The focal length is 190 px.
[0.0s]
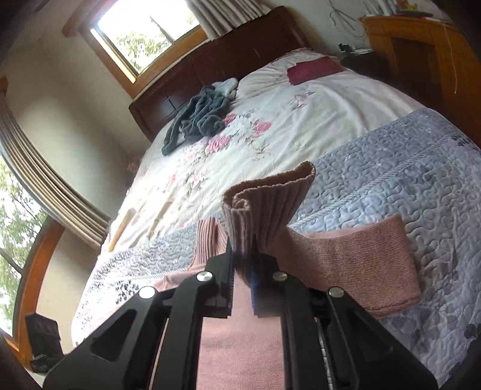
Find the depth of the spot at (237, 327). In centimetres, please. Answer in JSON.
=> {"estimate_cm": 26.2}
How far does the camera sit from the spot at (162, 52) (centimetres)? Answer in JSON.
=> {"estimate_cm": 126.6}
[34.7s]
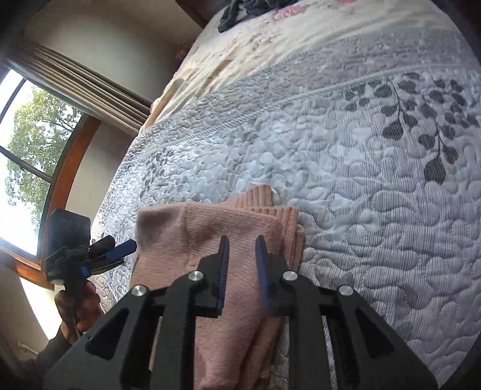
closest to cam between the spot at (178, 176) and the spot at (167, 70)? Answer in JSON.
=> {"estimate": "spot at (178, 176)"}
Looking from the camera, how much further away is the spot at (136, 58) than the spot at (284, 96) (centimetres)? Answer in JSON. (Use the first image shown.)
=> {"estimate_cm": 50.2}
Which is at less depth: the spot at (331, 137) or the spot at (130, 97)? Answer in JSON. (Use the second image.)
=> {"estimate": "spot at (331, 137)"}
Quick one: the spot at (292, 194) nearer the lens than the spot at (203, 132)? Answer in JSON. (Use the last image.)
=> {"estimate": true}
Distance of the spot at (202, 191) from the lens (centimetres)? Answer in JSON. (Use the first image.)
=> {"estimate_cm": 67.4}
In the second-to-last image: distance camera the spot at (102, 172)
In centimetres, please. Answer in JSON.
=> {"estimate_cm": 150.0}
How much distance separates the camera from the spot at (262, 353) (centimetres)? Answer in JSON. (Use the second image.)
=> {"estimate_cm": 12.4}
